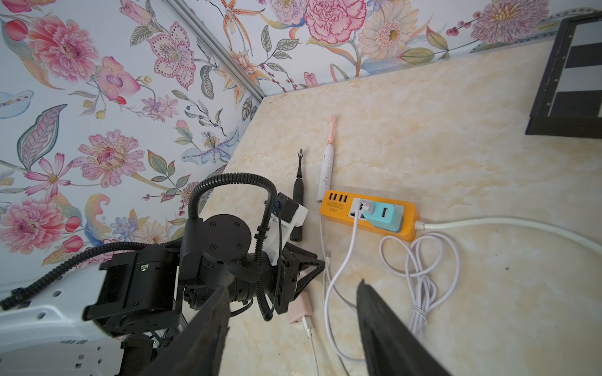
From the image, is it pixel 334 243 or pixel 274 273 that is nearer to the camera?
pixel 274 273

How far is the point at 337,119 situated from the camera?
529mm

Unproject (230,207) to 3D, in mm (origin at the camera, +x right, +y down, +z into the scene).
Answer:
(-194, 76, 640)

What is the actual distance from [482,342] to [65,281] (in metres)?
0.443

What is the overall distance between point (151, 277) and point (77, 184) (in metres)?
0.558

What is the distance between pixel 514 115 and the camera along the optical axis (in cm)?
31.2

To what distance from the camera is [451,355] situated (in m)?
0.243

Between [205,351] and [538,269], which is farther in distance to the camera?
[538,269]

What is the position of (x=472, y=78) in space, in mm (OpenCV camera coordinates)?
(317, -169, 374)

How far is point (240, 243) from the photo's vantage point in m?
0.219

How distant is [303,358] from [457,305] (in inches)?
9.20

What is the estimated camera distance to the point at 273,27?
1.857ft

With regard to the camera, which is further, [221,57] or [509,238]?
[221,57]

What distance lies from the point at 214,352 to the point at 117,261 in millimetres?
213

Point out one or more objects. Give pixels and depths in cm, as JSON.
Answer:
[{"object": "white electric toothbrush", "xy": [327, 169], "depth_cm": 45.0}, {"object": "orange power strip", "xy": [408, 211], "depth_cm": 30.8}, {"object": "teal adapter", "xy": [382, 215], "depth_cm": 28.6}, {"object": "pink adapter", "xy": [299, 309], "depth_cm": 35.2}, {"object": "black toothbrush", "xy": [299, 187], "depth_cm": 47.5}]

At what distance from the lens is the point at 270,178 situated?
58.4 centimetres

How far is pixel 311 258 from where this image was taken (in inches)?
12.84

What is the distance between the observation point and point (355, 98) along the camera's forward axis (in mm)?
524
